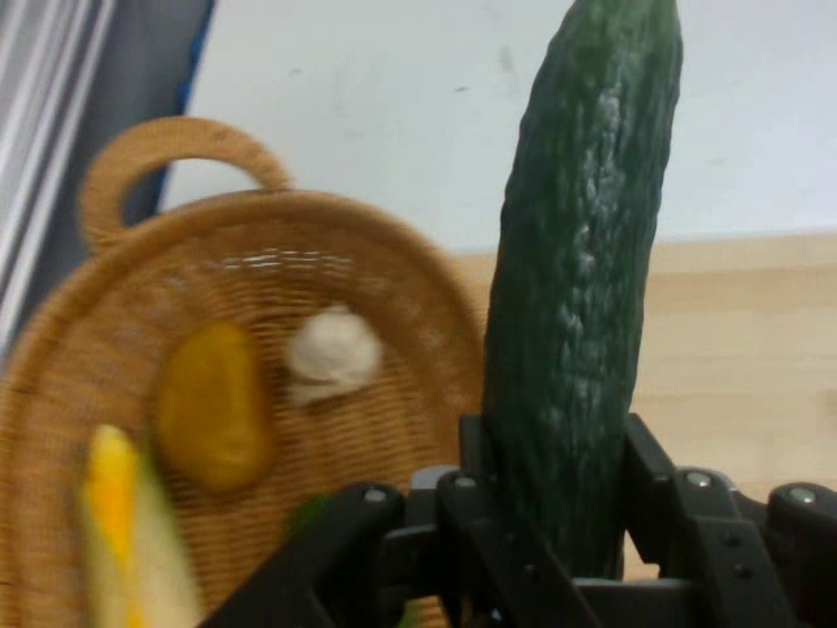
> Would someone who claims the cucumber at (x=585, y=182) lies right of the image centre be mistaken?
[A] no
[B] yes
A
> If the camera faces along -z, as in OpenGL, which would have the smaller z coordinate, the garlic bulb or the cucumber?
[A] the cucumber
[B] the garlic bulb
B
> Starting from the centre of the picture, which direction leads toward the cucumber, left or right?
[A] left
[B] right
B
